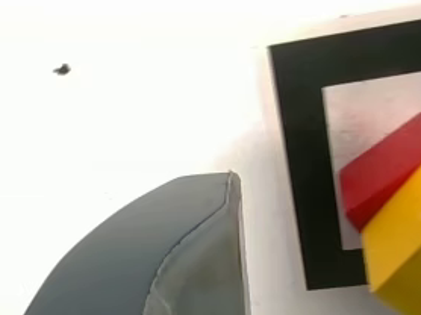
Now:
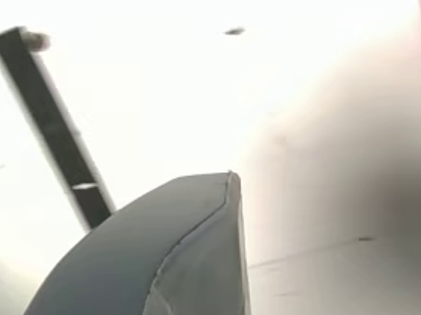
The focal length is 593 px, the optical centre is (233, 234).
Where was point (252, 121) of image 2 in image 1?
[76, 171]
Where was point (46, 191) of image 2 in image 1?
out of view
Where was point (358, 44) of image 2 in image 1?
[194, 109]
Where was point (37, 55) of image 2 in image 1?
out of view
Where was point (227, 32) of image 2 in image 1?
[52, 71]
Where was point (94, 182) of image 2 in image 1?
out of view
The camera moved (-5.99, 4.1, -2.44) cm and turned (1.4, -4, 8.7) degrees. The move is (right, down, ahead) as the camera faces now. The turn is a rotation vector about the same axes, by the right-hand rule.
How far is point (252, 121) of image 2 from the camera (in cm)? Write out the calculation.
Same point in image 1: (76, 171)
Lens distortion: small
Corrected for the turn = (76, 171) rotated by (-1.4, 4, -8.7) degrees = (113, 207)
Shift in x = 113 - 252 = -139 px
Pixels from centre = 113 - 233 = -120 px
Depth = (focal length * move right - pixels from centre * move ahead) / shift = (593 * (-5.99) - (-120) * (-2.44)) / (-139) = (-3552.07 - 292.8) / (-139) = -3844.87 / (-139) = 27.7 cm
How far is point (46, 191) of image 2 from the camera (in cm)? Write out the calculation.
Same point in image 1: out of view, so can't triangulate
Depth by eye ~ 30.6 cm
